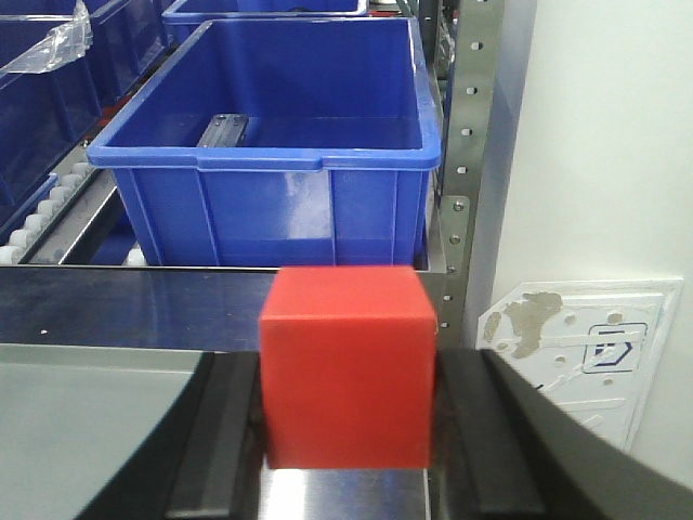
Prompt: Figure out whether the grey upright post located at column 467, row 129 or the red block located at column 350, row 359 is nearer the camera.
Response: red block

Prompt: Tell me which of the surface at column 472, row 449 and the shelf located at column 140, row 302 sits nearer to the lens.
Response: surface at column 472, row 449

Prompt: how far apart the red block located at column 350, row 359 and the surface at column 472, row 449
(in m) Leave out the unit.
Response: 0.031

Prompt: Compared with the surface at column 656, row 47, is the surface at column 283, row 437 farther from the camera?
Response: nope

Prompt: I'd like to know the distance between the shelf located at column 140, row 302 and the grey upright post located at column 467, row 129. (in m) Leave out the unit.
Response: 0.425

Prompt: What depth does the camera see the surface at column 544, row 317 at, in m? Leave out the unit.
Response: 0.850

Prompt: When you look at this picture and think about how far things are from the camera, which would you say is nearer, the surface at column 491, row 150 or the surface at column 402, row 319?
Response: surface at column 402, row 319

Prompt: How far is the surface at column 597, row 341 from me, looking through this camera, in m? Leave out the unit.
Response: 0.876

